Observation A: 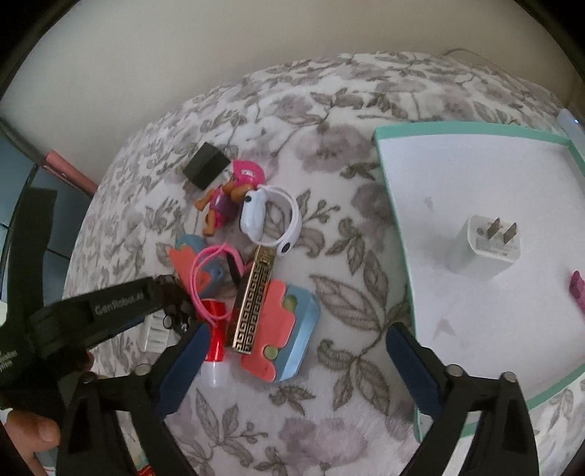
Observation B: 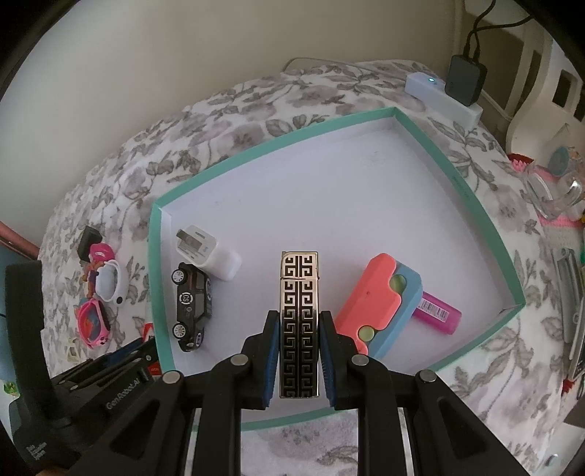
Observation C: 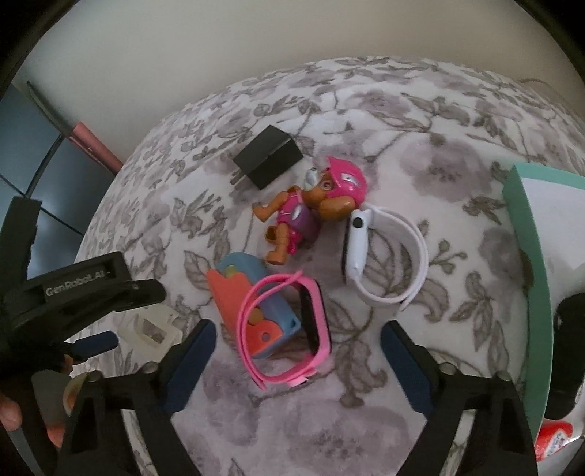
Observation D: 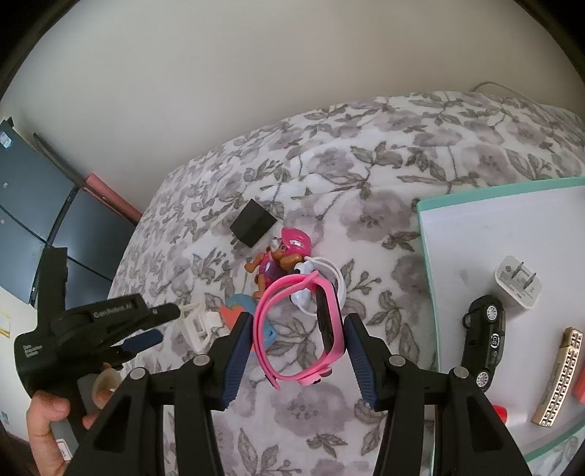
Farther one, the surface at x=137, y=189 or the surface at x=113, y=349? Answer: surface at x=137, y=189
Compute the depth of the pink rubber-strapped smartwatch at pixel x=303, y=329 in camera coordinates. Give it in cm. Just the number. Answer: 20.7
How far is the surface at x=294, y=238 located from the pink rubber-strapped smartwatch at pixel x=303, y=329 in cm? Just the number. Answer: 8.8
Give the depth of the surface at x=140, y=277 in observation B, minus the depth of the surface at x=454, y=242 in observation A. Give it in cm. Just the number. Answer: 9.3
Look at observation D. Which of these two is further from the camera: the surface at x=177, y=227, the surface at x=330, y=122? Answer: surface at x=177, y=227
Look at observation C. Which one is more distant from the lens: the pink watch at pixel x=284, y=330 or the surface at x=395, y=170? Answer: surface at x=395, y=170
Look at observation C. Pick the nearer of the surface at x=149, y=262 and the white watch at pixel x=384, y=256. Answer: white watch at pixel x=384, y=256
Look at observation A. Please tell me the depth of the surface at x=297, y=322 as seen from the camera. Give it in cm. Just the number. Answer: 14.4
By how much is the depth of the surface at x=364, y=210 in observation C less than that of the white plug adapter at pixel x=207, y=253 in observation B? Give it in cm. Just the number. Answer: 2.8
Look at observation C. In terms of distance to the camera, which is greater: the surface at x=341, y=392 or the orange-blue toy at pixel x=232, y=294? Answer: orange-blue toy at pixel x=232, y=294
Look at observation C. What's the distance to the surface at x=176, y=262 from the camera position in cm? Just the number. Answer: 20.0
